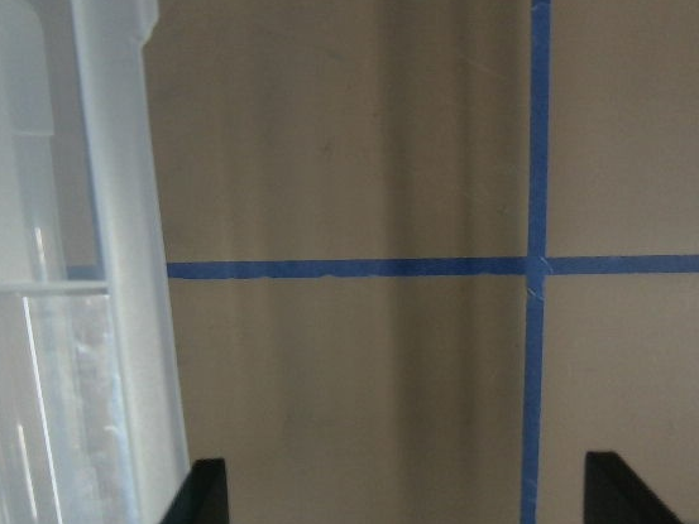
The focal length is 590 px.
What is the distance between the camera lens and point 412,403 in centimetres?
34.0

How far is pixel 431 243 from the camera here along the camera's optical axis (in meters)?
0.32

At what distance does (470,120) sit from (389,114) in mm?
43

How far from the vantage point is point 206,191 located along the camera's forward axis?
1.052 ft

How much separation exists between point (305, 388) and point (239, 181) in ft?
0.41

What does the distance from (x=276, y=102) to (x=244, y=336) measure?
0.430 ft

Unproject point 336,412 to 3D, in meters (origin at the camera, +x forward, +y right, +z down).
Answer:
(0.343, -0.007, 0.088)

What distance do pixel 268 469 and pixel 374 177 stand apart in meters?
0.18

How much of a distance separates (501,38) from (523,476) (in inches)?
9.78

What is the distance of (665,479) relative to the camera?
1.130ft

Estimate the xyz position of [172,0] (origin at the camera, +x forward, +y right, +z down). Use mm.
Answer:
(302, -91, -135)

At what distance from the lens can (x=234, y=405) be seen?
345mm

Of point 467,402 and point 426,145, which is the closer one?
point 426,145

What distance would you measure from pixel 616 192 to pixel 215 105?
219 mm

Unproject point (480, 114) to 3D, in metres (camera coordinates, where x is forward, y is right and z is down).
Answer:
(0.308, 0.069, -0.078)

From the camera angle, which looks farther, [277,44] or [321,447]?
[321,447]

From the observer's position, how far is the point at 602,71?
0.992 feet

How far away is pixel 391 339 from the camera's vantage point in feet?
1.09

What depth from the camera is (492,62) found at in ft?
0.99

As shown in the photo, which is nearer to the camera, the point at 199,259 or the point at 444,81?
the point at 444,81

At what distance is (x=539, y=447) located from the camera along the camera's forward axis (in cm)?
34.3
